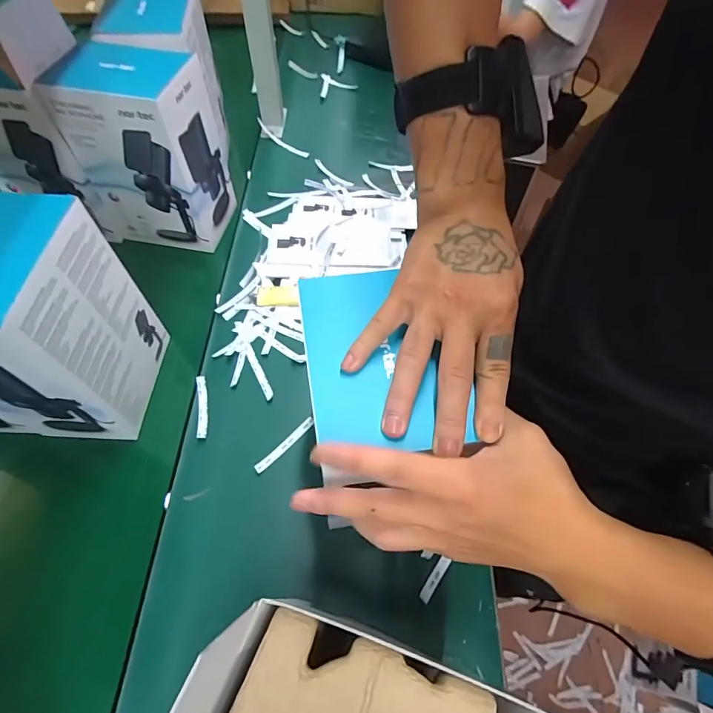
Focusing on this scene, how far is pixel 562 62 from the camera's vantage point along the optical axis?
4.007 feet

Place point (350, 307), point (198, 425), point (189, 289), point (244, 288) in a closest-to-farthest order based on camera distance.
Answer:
point (350, 307)
point (198, 425)
point (244, 288)
point (189, 289)

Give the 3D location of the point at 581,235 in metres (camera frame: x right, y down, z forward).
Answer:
(0.128, -0.069, 0.238)

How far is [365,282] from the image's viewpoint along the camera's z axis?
1.078 feet

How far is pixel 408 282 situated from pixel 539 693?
120.8 cm

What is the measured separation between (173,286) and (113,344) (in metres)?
0.32

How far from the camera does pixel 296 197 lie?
0.73 m

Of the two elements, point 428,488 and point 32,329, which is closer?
point 428,488

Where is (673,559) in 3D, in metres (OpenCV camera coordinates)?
(0.162, 0.104, 0.214)

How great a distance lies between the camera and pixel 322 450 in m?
0.23

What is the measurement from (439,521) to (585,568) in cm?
7.7

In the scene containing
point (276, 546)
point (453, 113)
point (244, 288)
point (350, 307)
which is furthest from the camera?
point (244, 288)

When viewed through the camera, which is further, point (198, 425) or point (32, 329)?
point (198, 425)

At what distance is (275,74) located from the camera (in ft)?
2.67

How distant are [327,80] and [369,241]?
0.52m

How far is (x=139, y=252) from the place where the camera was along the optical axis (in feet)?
2.25

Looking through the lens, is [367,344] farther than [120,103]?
No

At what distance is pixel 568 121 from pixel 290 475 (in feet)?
4.89

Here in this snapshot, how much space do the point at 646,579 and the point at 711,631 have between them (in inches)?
1.35

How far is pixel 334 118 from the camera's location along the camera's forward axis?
2.844ft

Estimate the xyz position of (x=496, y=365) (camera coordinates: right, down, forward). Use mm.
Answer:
(87, 5, 260)

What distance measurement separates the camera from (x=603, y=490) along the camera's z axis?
308 mm

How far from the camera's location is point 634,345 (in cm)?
23.4
